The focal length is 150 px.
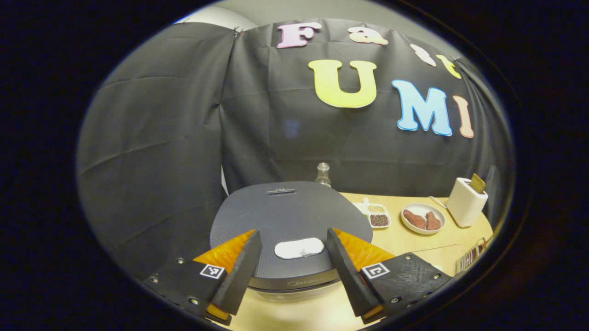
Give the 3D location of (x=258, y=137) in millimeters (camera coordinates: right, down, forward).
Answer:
(-192, -179, 767)

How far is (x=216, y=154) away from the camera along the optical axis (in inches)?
30.27

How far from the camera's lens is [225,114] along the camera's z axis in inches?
30.40

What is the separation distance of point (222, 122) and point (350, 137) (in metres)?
0.736

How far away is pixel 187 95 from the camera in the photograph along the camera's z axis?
1.791 feet

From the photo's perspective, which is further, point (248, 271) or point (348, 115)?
point (348, 115)

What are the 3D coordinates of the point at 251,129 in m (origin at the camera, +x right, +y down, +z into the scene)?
(-0.233, -0.234, 0.763)

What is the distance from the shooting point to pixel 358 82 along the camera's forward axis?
56.5 cm

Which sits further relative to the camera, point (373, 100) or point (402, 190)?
point (402, 190)

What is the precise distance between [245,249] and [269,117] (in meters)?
0.726

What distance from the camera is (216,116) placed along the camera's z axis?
29.35 inches

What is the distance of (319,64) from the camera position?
0.590m

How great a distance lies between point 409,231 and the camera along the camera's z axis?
351 millimetres

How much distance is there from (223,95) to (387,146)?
0.992 metres

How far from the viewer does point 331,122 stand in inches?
25.52

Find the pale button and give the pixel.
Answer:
(299, 248)

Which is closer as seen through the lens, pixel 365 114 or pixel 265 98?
pixel 365 114

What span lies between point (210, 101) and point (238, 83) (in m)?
0.208
